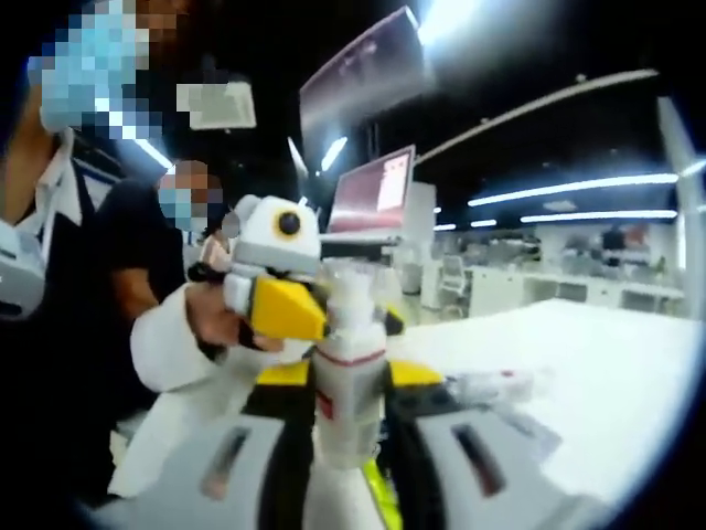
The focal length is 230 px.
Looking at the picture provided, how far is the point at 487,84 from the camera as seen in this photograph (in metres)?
1.672

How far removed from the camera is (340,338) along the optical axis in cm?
9.6

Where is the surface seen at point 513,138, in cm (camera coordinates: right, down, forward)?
(253.1, -192.0, 256.4)

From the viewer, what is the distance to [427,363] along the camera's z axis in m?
0.290

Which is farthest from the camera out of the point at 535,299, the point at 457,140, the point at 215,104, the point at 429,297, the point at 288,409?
the point at 429,297

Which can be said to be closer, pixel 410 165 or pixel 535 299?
pixel 410 165

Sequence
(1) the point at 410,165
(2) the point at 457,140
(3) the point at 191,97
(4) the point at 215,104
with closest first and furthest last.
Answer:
(1) the point at 410,165, (3) the point at 191,97, (4) the point at 215,104, (2) the point at 457,140

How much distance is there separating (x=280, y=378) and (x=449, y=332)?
40.9 cm

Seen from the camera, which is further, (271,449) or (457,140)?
(457,140)

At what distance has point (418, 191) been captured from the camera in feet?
15.399

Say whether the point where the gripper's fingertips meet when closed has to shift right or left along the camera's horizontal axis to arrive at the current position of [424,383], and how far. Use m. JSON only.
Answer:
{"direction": "right", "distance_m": 0.020}

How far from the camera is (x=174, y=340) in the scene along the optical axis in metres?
0.173

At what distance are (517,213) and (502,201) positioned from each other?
0.450 meters

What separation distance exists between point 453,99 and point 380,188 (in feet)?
8.707

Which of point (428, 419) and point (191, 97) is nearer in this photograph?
point (428, 419)

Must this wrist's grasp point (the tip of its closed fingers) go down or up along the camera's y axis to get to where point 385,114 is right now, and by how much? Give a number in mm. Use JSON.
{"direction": "up", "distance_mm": 457}

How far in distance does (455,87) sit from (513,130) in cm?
128.6

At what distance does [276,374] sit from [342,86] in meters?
0.824

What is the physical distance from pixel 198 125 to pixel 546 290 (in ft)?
16.073

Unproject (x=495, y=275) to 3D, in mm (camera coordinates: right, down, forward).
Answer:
(1747, 169, 2404)

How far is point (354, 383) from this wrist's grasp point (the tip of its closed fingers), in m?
0.034

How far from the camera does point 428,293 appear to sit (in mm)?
3641

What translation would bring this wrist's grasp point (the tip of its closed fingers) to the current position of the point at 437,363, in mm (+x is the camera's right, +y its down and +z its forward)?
(110, 89, 160)

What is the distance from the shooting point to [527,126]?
212.5cm

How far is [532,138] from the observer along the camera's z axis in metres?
2.344

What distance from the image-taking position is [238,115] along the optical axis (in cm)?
219.2

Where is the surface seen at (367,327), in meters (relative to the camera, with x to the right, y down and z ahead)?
(0.007, 0.029, 0.099)
